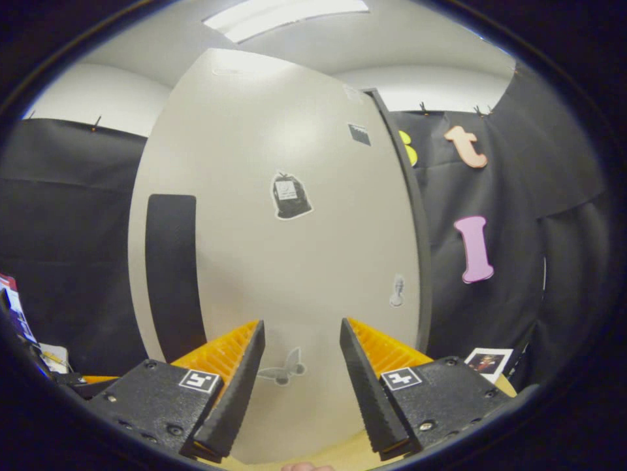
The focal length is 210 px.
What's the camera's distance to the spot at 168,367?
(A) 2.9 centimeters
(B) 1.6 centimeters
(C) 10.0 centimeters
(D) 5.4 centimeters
D
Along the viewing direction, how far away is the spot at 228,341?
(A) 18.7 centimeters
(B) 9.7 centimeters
B
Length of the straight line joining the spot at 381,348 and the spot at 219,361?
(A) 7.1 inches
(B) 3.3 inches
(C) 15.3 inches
B
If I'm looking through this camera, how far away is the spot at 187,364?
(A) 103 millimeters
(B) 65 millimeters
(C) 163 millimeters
B
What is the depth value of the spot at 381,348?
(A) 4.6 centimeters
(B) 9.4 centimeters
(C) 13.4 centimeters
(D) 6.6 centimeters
B
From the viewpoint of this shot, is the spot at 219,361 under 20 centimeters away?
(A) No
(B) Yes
B
